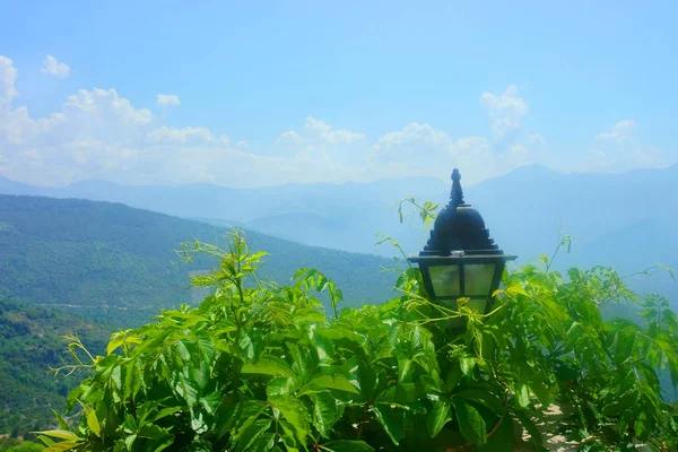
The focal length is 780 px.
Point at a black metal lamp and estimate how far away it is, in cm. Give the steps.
Pixel: (461, 255)
Opposite edges: (454, 168), (471, 309)
Span in the image = √((471 - 454)² + (309 - 168)²) = 142 px
Physical span ≈ 31.5 cm
Distance = focal length · physical span / span in the image = 780 · 31.5 / 142 = 173.0 cm
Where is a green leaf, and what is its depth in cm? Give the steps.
Pixel: (329, 384)
Opposite edges: (302, 389), (351, 384)
Span in the image = √((351 - 302)² + (389 - 384)²) = 49 px
Physical span ≈ 8.0 cm
Distance = focal length · physical span / span in the image = 780 · 8.0 / 49 = 127.3 cm
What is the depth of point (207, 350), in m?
1.295
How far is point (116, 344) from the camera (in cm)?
140.5
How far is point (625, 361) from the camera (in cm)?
155.7
